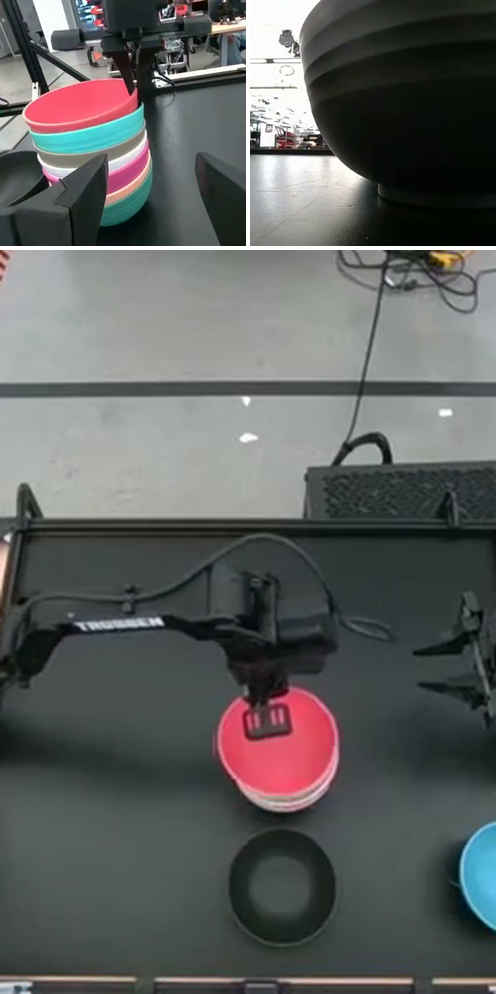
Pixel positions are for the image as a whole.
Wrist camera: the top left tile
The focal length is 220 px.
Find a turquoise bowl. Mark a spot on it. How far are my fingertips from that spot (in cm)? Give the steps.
Where the fingertips would meet: pixel (151, 161), depth ≈ 10.9 cm
Turquoise bowl: pixel (89, 139), depth ≈ 22.6 cm
Forward = object depth - fingertip depth = 22.6 - 10.9 = 11.7 cm
Right of the fingertips ≈ -5.3 cm
Down from the fingertips ≈ -0.2 cm
Straight-line distance = √(forward² + right² + down²) = √(11.7² + (-5.3)² + (-0.2)²) = 12.8 cm
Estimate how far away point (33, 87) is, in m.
0.74
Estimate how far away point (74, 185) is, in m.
0.07
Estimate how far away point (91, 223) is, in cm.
7.7
